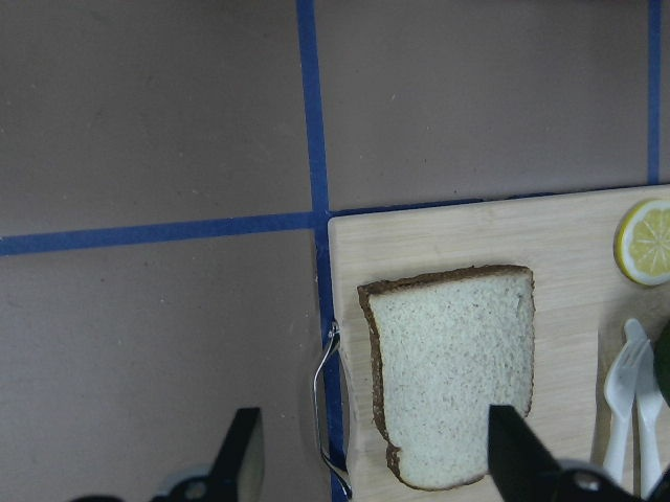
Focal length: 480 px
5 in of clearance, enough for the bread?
Yes.
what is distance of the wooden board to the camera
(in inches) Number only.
11.7
